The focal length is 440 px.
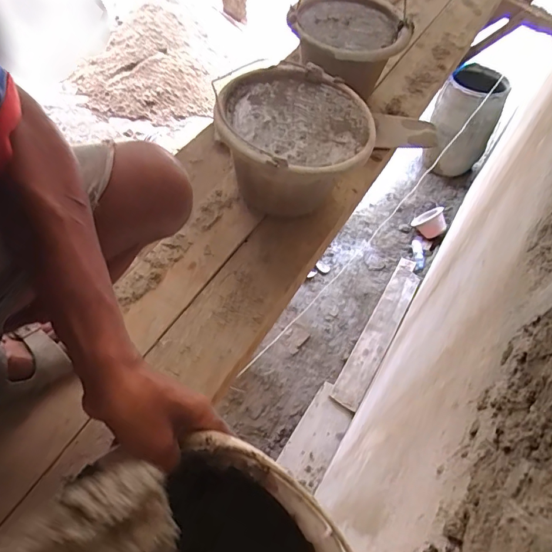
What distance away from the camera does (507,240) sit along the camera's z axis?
3.250 ft

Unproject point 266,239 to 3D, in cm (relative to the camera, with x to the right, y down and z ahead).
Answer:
(-1.6, -6.5, 78.4)

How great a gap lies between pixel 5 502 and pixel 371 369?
2.410 m

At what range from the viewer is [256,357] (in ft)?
8.968

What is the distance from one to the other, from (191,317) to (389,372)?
175.5 cm

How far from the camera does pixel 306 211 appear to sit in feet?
2.583

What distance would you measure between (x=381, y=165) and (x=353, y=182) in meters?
0.109

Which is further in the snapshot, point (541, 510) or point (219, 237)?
point (219, 237)

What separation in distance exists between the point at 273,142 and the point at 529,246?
476 mm

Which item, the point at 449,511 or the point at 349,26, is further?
the point at 349,26

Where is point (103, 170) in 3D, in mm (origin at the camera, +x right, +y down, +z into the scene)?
(-157, -96, 403)

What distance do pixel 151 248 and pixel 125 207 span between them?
1.057 feet

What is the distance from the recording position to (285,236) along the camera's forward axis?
2.586 ft

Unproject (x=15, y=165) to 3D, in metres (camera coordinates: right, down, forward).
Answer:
(-0.190, -0.080, 0.322)

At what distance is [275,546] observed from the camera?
1.423 feet

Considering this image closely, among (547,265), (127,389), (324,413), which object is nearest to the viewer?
(127,389)

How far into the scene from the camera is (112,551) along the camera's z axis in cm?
22.8

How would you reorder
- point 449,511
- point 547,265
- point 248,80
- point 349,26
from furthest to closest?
1. point 349,26
2. point 248,80
3. point 547,265
4. point 449,511

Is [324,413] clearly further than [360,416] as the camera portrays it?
Yes

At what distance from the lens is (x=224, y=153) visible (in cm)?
89.1

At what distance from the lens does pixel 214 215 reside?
79.8 cm

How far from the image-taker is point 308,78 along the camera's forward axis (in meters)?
0.769

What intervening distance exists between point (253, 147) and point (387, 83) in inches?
24.13
